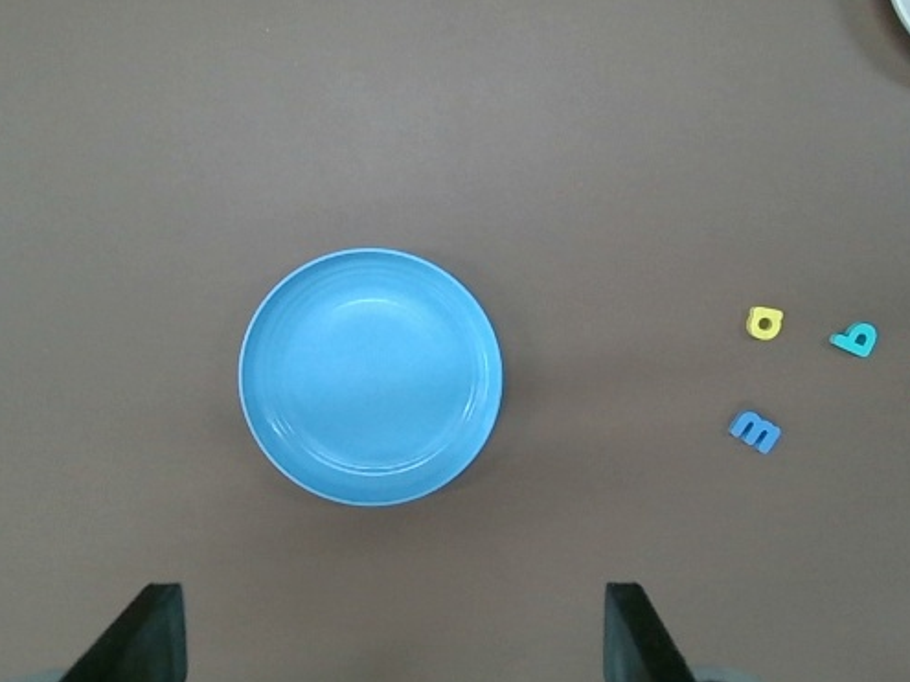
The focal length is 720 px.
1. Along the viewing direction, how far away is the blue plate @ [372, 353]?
The camera is 552 millimetres from the blue plate @ [372, 353].
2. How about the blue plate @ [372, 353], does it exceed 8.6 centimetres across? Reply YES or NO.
YES.
